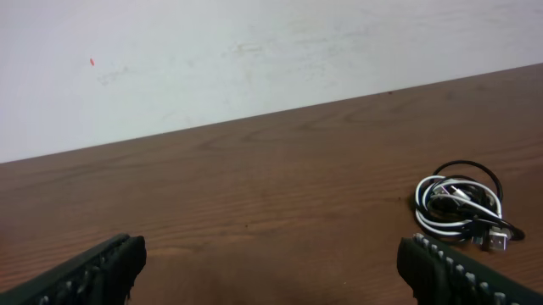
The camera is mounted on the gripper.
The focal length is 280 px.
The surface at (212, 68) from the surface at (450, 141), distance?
The 3D distance between the surface at (212, 68) and the surface at (450, 141) comes to 44.8 cm.

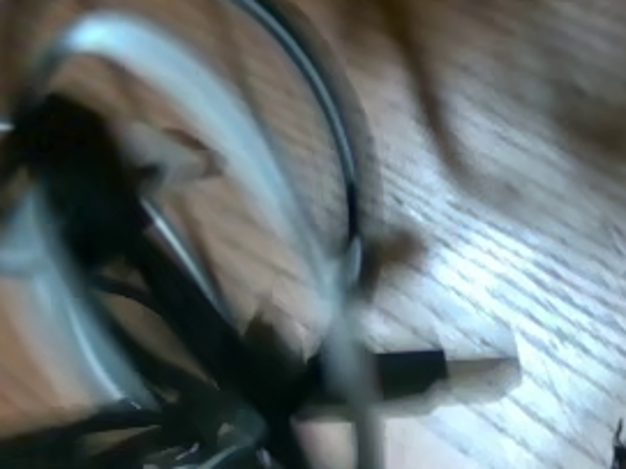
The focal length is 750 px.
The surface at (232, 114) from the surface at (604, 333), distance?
The 3D distance between the surface at (232, 114) and the surface at (604, 333) comes to 10.1 cm.

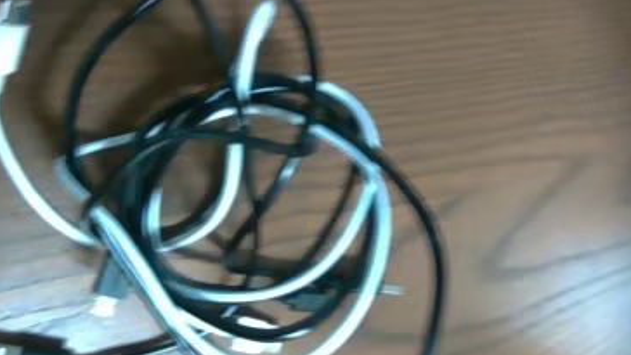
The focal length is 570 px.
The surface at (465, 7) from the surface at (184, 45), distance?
The 3D distance between the surface at (465, 7) and the surface at (184, 45) comes to 15.6 cm.

